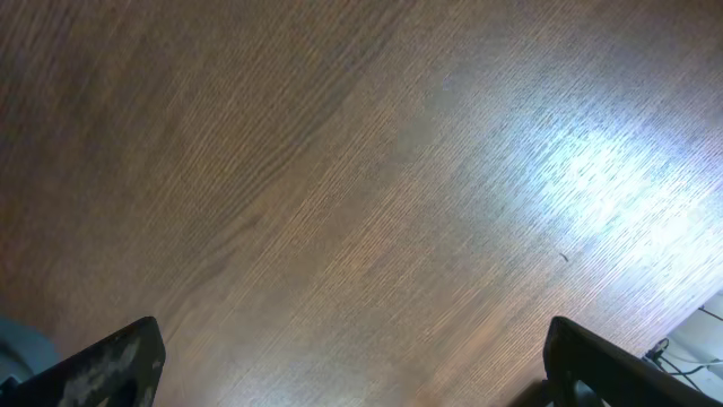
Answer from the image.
### distance camera the spot at (314, 152)
10.9 inches

### Using depth, how far is the spot at (57, 294) from the spot at (571, 45)?
17.7 inches

### The spot at (24, 70) closer than the spot at (57, 294)?
yes

### Depth of the spot at (571, 45) from the viewer?
10.3 inches

### Can you tell how far the spot at (626, 106) is from the camera?
10.9 inches

### What's the depth to the spot at (479, 117)?
10.8 inches

